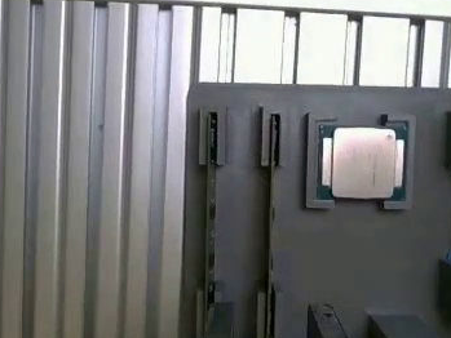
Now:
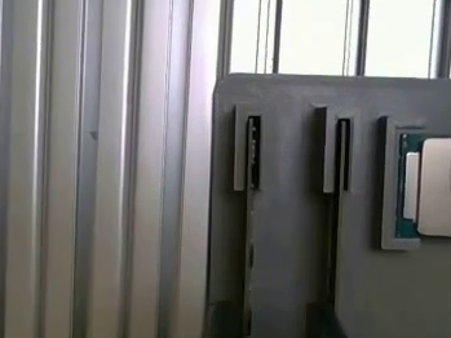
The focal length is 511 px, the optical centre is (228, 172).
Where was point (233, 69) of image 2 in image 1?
[201, 79]
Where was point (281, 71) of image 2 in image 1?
[235, 80]
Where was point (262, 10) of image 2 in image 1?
[222, 37]
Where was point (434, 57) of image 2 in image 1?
[349, 68]
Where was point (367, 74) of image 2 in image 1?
[298, 82]
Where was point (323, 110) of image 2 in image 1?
[261, 108]
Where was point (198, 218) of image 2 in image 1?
[176, 188]
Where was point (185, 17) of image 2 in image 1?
[166, 42]
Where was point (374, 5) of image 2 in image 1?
[302, 32]
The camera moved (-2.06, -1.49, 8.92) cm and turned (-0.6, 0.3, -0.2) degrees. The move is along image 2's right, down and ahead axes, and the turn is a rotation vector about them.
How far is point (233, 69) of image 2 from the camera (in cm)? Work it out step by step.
Match in image 1: (201, 79)
Lens distortion: small
Without the rotation = (201, 79) rotated by (0.6, -0.3, 0.2) degrees = (199, 73)
Shift in x = 199 - 233 = -34 px
Pixels from centre = 199 - 228 = -29 px
Depth = (focal length × move right - pixels from centre × move ahead) / shift = (511 × (-2.06) - (-29) × 8.92) / (-34) = (-1052.66 - (-258.68)) / (-34) = -793.98 / (-34) = 23.4 cm
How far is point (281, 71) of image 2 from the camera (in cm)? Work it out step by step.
Match in image 1: (235, 80)
Lens distortion: small
Without the rotation = (235, 80) rotated by (0.6, -0.3, 0.2) degrees = (233, 74)
Shift in x = 233 - 281 = -48 px
Pixels from centre = 233 - 228 = 5 px
Depth = (focal length × move right - pixels from centre × move ahead) / shift = (511 × (-2.06) - 5 × 8.92) / (-48) = (-1052.66 - 44.6) / (-48) = -1097.26 / (-48) = 22.9 cm
